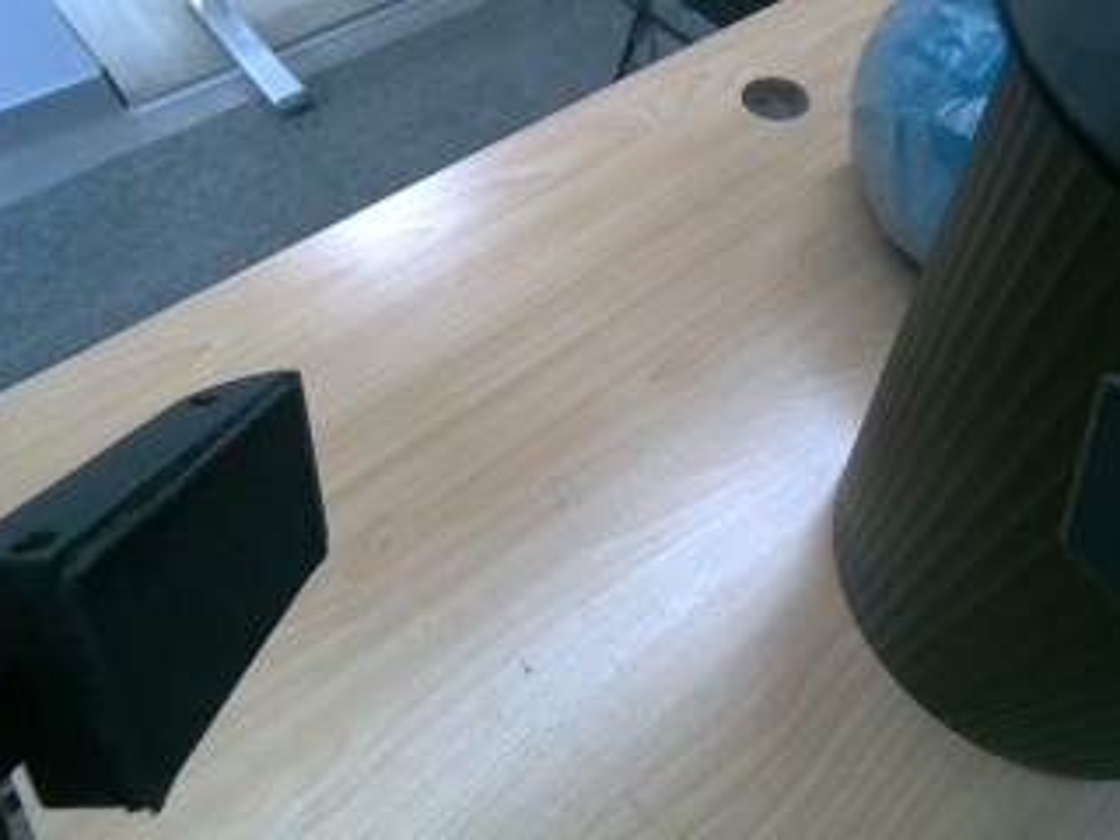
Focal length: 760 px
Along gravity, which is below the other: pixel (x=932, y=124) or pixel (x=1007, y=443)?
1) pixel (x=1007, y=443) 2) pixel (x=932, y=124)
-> 2)
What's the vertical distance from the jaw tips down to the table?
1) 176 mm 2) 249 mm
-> 2)
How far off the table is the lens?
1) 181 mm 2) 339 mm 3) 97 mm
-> 2)
